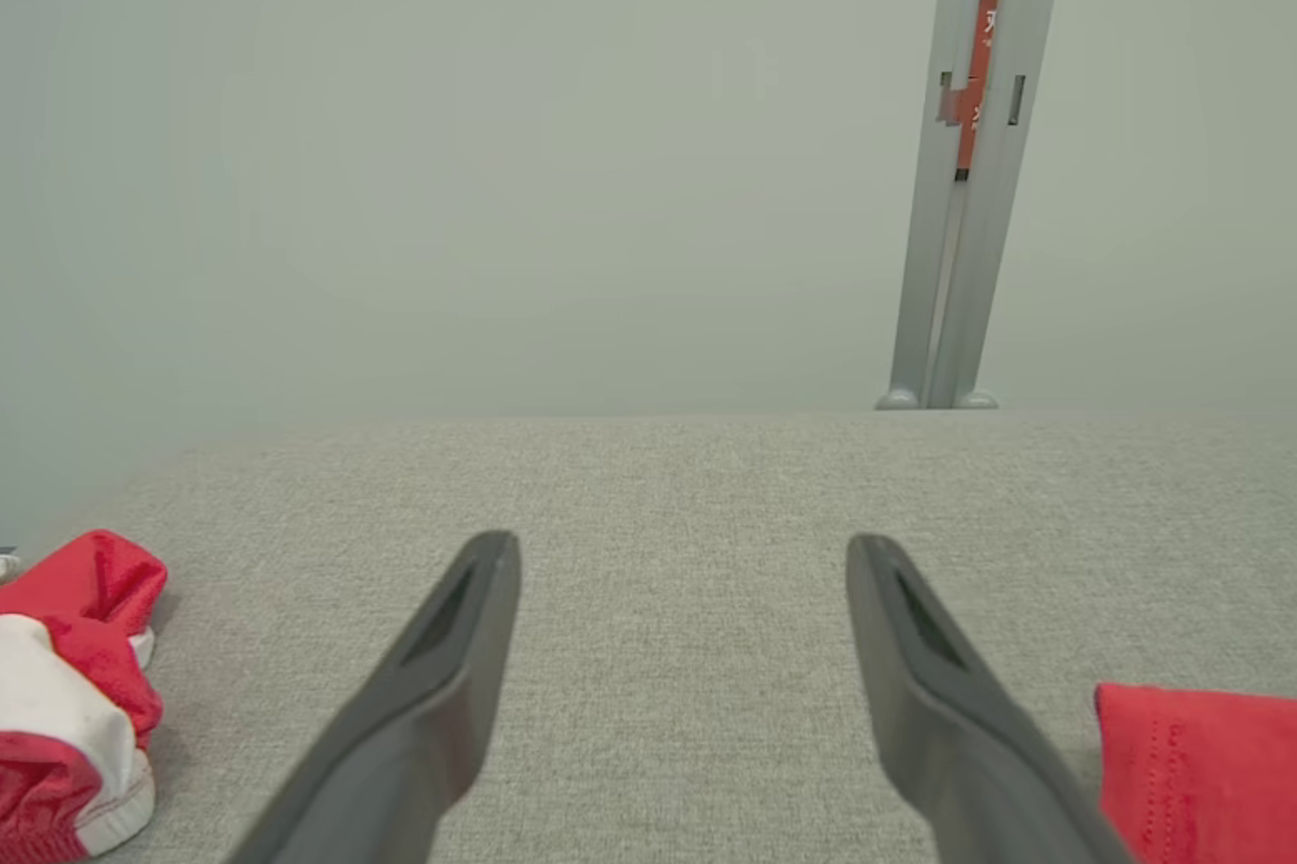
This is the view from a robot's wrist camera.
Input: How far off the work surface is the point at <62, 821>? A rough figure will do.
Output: roughly 19 mm
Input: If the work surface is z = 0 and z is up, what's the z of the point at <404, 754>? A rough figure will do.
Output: roughly 141 mm
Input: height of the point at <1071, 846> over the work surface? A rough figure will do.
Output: roughly 140 mm
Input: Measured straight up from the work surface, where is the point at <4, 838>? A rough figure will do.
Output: roughly 19 mm
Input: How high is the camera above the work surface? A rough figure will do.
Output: roughly 200 mm
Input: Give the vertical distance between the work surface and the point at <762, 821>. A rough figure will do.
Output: roughly 0 mm
